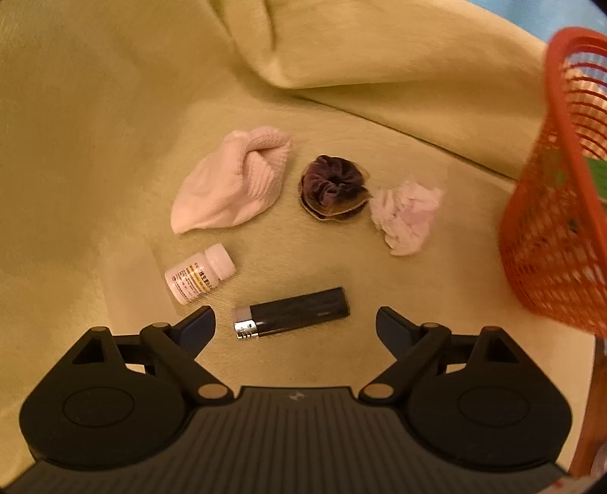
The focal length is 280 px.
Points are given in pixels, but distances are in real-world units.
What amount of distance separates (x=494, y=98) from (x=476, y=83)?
1.11 inches

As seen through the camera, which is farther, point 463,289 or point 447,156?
point 447,156

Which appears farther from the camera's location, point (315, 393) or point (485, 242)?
point (485, 242)

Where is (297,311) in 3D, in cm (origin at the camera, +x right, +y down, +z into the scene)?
(-0.1, 4.5, 18.6)

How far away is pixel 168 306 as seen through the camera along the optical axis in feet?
0.606

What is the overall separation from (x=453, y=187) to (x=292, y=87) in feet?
0.647

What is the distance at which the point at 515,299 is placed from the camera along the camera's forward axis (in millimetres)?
200

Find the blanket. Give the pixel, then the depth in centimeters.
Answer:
(114, 114), 16.7 centimeters

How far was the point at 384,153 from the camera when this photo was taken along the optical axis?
10.63 inches

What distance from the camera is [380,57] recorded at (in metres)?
0.218

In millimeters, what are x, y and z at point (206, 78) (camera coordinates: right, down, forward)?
(-94, -166, 246)

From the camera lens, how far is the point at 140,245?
0.208 m

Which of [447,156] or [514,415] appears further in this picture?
[447,156]

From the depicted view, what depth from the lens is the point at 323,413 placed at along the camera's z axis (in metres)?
0.054

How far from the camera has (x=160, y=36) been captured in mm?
166

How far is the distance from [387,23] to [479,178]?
0.186 metres

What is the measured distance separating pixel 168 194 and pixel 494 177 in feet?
1.114

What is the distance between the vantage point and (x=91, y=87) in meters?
0.135

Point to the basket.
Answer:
[550,228]
